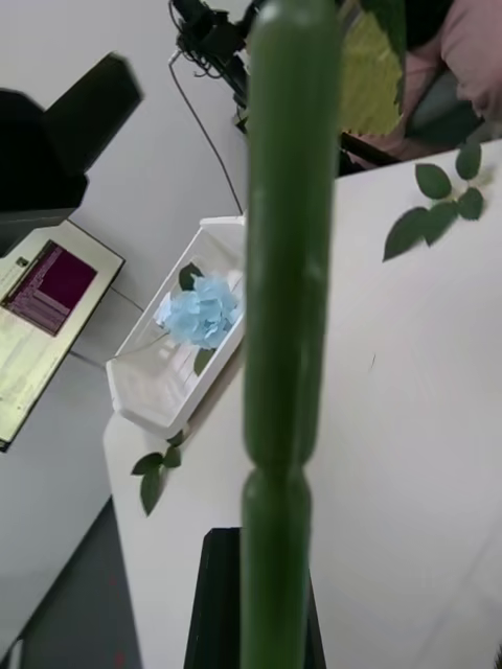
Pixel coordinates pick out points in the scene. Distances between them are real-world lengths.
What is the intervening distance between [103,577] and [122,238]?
1.855m

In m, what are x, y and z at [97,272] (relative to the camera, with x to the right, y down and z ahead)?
(-0.775, -0.334, 2.152)

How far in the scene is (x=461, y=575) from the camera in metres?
0.269

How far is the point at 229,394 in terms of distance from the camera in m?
0.634

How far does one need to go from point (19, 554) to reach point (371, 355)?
2710 millimetres

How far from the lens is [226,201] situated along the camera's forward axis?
2469mm

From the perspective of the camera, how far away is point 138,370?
0.842 m

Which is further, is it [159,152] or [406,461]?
[159,152]

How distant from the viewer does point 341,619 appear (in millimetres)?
316

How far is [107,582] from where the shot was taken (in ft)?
7.077

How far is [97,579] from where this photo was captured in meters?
2.247

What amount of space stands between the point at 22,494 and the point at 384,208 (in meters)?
2.505

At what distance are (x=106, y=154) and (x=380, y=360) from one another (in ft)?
7.129

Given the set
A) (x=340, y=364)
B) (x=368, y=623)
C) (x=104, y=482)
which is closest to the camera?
(x=368, y=623)

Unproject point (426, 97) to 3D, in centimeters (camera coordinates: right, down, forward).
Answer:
(55.9, -73.9, 126.0)

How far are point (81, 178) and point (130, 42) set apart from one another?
238.7 centimetres

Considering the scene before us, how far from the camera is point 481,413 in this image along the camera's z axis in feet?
1.037

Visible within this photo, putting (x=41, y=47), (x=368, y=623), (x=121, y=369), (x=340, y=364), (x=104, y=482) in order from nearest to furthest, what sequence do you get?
(x=368, y=623) < (x=340, y=364) < (x=121, y=369) < (x=41, y=47) < (x=104, y=482)

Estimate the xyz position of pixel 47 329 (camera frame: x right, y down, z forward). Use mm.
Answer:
(-977, -30, 2021)

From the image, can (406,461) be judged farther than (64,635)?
No

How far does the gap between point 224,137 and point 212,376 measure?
6.976 ft

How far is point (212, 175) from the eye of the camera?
2402 millimetres

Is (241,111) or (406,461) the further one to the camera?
(241,111)
